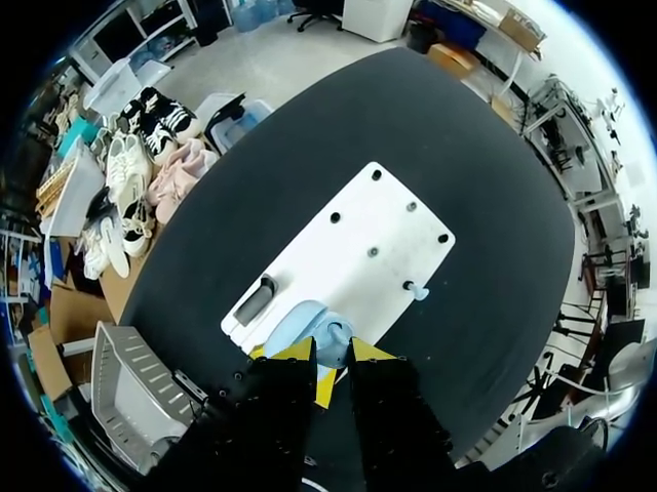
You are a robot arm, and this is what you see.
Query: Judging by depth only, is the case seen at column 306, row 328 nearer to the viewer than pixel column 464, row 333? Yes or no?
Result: yes
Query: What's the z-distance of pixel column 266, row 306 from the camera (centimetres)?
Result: 24.6 centimetres
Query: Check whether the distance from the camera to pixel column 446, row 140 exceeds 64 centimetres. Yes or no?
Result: no
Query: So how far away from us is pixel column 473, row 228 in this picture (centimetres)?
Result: 27.8 centimetres
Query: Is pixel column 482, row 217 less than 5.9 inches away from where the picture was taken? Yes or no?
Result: no
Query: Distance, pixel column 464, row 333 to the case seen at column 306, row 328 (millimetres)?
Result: 271 millimetres
